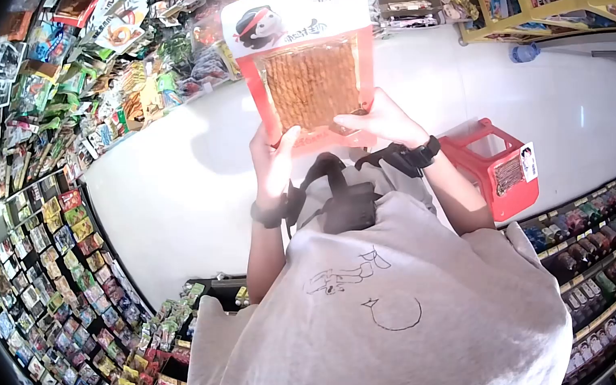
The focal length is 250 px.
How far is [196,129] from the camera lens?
4.908ft

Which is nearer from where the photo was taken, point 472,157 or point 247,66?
point 247,66

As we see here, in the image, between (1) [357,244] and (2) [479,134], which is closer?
(1) [357,244]

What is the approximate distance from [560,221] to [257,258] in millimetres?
1813

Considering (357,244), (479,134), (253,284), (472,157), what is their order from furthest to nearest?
1. (479,134)
2. (472,157)
3. (253,284)
4. (357,244)

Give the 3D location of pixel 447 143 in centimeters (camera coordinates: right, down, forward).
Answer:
(73.4, -26.2, 115.4)

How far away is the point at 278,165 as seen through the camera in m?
0.365

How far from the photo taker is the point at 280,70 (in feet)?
0.974

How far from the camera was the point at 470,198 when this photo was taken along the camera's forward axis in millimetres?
339

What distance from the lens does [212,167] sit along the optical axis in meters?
1.550

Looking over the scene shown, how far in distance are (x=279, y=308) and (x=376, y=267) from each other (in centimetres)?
12.9

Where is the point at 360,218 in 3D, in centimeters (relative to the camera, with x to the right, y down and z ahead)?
(7.7, 3.9, 36.0)

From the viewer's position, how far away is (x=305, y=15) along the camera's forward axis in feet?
0.765

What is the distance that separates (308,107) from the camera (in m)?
0.352

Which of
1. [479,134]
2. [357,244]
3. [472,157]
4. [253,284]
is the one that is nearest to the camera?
[357,244]

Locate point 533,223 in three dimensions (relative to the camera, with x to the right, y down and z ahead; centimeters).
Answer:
(153.0, 23.5, 116.7)

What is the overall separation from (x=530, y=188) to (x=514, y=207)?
12.0 centimetres

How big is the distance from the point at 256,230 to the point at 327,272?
0.171m

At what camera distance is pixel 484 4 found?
62.2 centimetres

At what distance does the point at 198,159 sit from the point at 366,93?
1.511 metres

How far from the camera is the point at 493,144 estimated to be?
1112 mm

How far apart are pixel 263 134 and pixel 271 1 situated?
189mm
